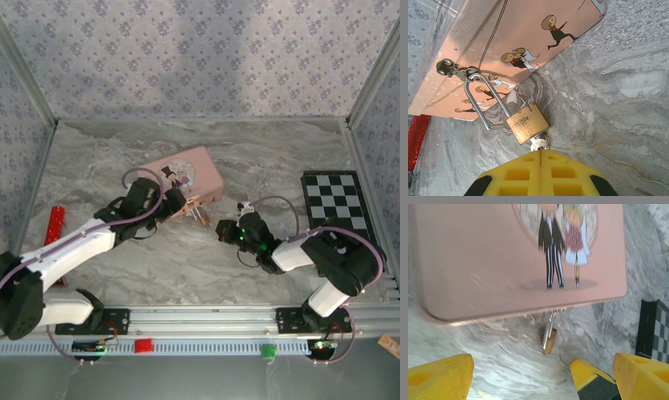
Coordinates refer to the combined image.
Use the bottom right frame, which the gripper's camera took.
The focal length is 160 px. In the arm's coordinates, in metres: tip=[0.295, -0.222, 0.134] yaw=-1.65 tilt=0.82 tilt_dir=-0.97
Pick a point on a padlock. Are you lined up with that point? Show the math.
Padlock: at (549, 335)
Spot straight below the gripper: (476, 335)
Gap right in the picture: about 0.103 m
Gap up in the picture: about -0.009 m
Picture right, in the arm's axes = (cos(yaw), sin(yaw)) = (cos(-1.65), sin(-1.65)) = (-0.079, -0.997)
Picture up, in the arm's axes = (-sin(yaw), cos(yaw)) = (0.997, -0.079)
Move = gap right * picture right + gap up * picture up = 0.103 * (-0.079, -0.997) + (-0.009) * (0.997, -0.079) = (-0.017, -0.102) m
Goal = tip + move = (0.295, -0.222) + (-0.017, -0.102) = (0.278, -0.324) m
Distance to move = sqrt((-0.017)^2 + (-0.102)^2) = 0.103 m
Lined up (within 0.02 m)? 0.103 >= 0.02, so no
